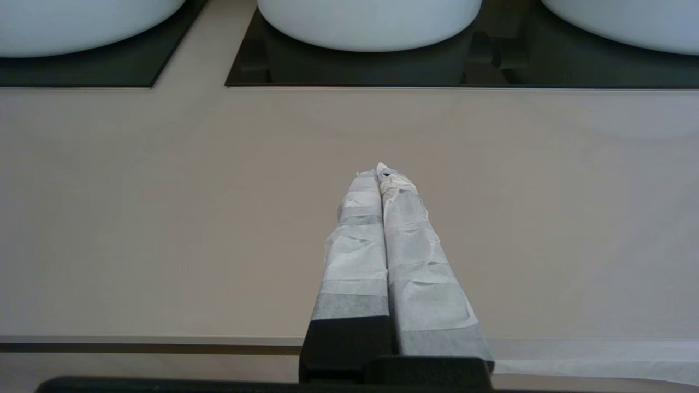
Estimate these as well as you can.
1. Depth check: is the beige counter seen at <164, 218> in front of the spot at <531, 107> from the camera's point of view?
Yes
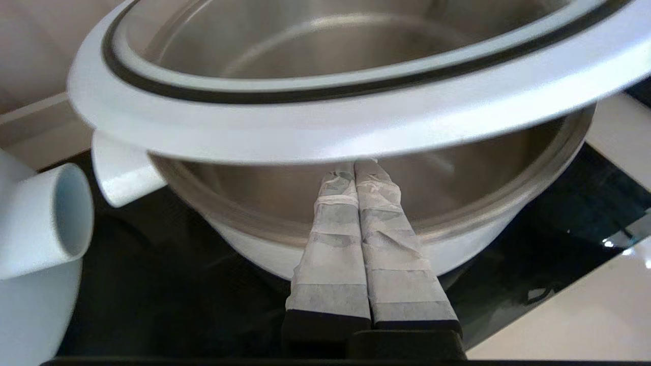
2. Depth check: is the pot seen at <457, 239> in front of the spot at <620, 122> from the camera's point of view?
Yes
